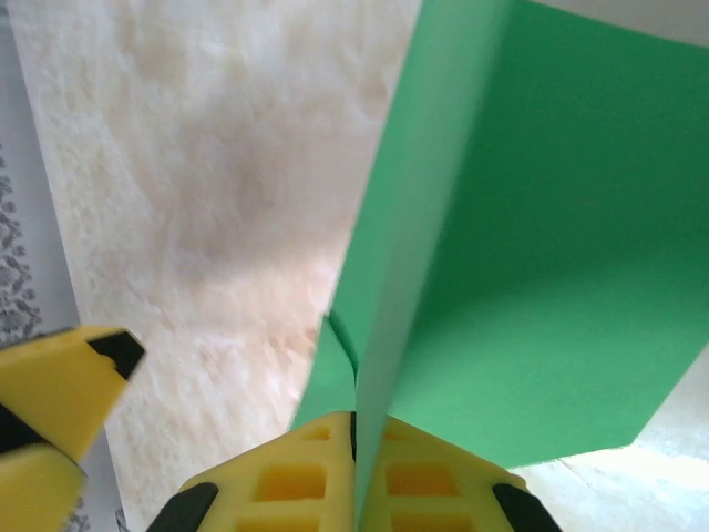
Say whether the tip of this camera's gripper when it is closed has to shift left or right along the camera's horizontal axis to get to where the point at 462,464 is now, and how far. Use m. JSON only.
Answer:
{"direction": "right", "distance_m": 0.016}

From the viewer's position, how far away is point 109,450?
24.41 inches

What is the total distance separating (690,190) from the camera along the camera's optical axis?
3.88 inches

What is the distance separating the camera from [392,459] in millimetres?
71

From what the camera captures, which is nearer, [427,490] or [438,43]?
[427,490]

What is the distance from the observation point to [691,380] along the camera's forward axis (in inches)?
4.26

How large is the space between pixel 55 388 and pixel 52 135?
1.474 feet

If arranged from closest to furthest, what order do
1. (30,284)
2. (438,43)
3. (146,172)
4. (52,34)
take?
1. (438,43)
2. (146,172)
3. (52,34)
4. (30,284)

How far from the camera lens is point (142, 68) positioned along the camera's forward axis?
301 mm

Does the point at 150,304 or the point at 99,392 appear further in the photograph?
the point at 150,304

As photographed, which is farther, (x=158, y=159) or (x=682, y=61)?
(x=158, y=159)

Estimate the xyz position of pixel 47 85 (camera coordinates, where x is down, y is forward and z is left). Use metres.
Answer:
(-0.208, 0.486, 0.347)

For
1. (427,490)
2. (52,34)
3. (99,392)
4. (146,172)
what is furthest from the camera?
(52,34)

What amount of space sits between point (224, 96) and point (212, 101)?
0.01 metres

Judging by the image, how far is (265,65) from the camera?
0.674ft

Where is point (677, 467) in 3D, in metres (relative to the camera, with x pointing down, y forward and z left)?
(0.052, 0.114, -0.085)

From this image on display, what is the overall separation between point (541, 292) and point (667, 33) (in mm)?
66

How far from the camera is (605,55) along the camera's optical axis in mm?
99

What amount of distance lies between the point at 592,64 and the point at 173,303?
31.5cm

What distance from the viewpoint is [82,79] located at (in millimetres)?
396

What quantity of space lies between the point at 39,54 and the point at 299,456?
0.60 meters

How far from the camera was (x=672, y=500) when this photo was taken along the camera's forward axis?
11.6 cm

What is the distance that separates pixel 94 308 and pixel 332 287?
1.400 ft

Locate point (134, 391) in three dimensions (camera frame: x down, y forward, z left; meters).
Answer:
(0.127, 0.453, 0.231)

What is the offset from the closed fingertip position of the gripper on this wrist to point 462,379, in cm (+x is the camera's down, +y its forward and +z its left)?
(-0.5, 2.9, -3.0)

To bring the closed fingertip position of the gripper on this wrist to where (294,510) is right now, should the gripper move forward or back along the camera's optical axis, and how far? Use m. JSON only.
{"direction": "back", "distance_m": 0.035}

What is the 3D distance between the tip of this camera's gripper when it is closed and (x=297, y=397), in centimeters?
15.0
